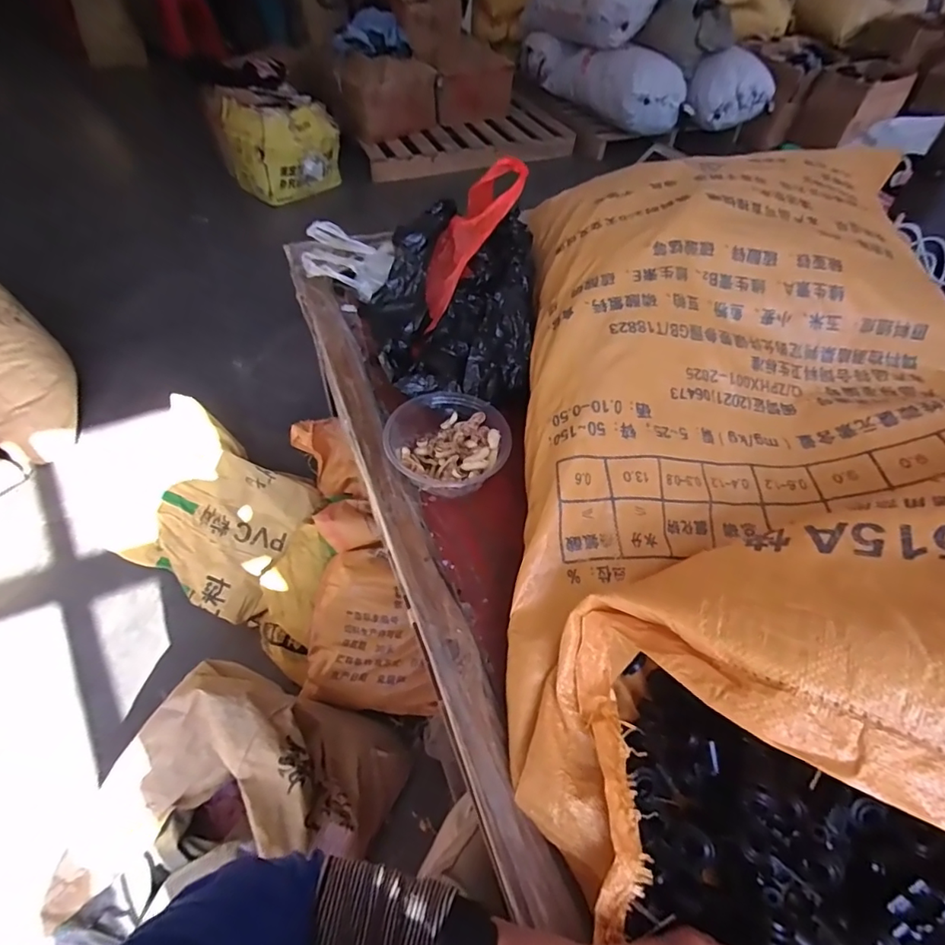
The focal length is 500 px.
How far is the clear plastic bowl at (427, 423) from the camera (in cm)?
57.3
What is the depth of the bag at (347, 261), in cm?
73.6
